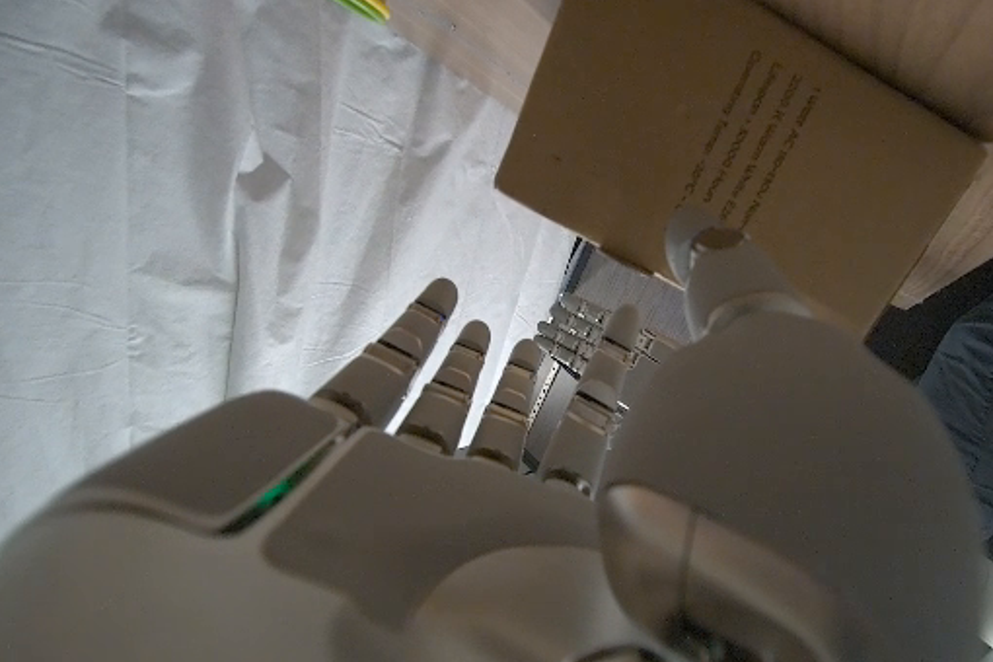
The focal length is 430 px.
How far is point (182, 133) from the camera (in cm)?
53.6
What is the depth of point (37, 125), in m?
0.445
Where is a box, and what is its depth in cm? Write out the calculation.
Pixel: (698, 108)
Opposite edges: (545, 48), (914, 262)
Size in pixels = √((914 − 545)² + (262 − 48)²) = 427 px
Physical size ≈ 14.9 cm
Depth = focal length × physical size ÷ size in pixels = 430 × 14.9 ÷ 427 = 15.0 cm
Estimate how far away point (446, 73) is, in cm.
74.2
